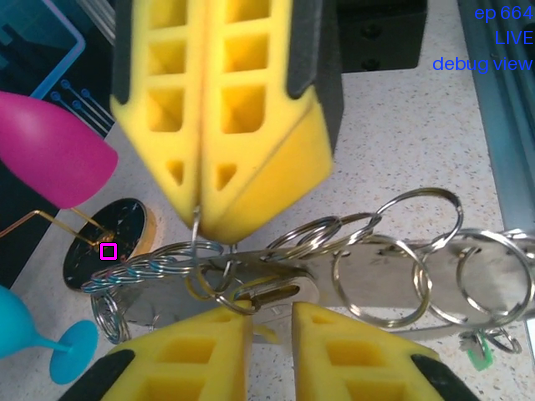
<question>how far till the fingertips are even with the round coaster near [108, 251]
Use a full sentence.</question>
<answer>Along the gripper's pointing direction, the round coaster near [108, 251] lies ahead of the fingertips by 30.3cm.</answer>
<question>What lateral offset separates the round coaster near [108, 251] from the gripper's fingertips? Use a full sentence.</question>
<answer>To be in line with the round coaster near [108, 251], the fingertips should slide 23.1cm left.</answer>
